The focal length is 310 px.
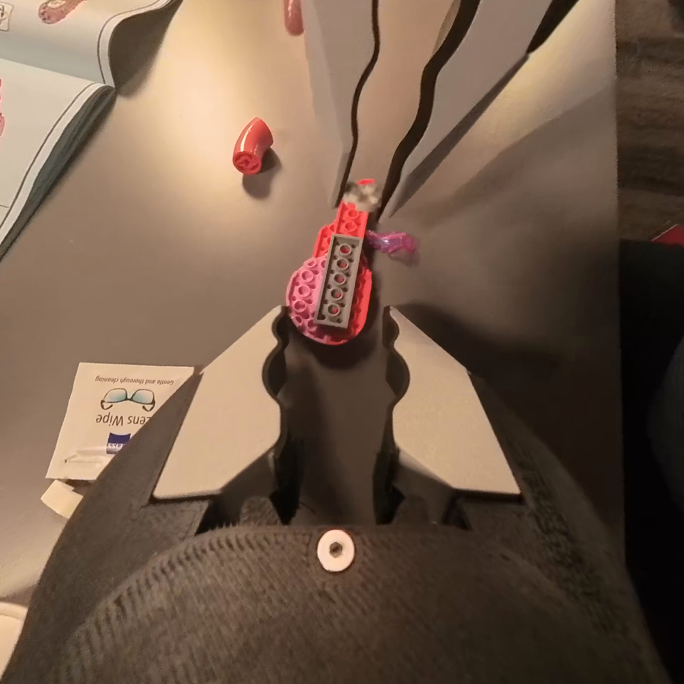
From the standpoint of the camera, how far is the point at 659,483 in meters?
0.212

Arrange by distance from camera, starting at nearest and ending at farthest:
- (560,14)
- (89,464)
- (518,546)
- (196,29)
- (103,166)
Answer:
(518,546), (560,14), (89,464), (103,166), (196,29)

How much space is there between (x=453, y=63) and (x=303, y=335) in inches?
4.43

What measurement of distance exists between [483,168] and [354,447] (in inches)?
6.93

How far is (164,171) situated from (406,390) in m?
0.188

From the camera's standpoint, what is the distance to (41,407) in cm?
13.9

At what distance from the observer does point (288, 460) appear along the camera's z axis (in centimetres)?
13.3

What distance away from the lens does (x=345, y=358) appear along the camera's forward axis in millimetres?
149

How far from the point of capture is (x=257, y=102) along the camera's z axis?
194mm

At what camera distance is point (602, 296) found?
0.161 meters

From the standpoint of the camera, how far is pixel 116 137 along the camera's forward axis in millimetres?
184

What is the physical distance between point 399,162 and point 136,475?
12.3cm

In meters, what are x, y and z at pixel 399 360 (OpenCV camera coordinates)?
(0.019, 0.006, 0.101)

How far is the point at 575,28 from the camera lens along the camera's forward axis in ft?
0.715

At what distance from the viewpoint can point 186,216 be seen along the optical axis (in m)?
0.169

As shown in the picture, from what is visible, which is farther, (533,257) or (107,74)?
(107,74)

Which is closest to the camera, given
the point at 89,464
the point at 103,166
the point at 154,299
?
the point at 89,464

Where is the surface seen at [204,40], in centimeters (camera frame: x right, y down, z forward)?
(-9.4, -20.5, 20.8)

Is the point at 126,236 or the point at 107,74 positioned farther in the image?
the point at 107,74

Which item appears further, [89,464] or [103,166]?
[103,166]

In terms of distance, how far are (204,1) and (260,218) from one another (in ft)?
0.621

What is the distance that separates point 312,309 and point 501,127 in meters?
0.170

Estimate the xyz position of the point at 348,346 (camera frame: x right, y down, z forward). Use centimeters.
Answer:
(0.3, 0.3, 15.1)
